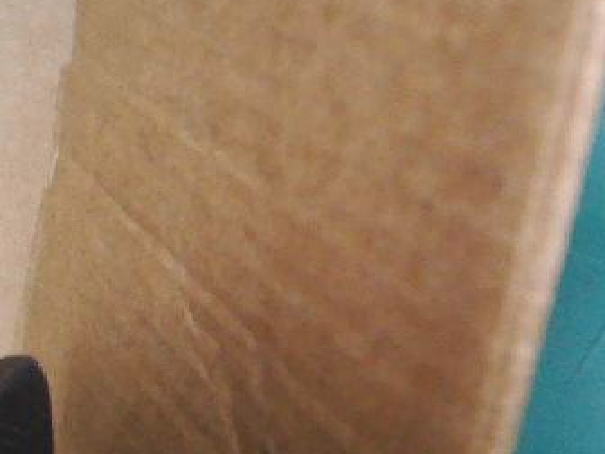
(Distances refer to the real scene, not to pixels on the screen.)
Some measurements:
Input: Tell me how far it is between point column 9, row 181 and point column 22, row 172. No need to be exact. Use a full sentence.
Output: In the real scene, point column 9, row 181 and point column 22, row 172 are separated by 4 millimeters, point to point.
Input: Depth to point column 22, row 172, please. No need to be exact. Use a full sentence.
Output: Point column 22, row 172 sits 194 millimeters from the camera.
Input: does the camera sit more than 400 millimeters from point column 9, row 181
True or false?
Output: false
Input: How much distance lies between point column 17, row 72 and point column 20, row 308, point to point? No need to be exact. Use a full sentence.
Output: The 3D distance between point column 17, row 72 and point column 20, row 308 comes to 53 millimeters.
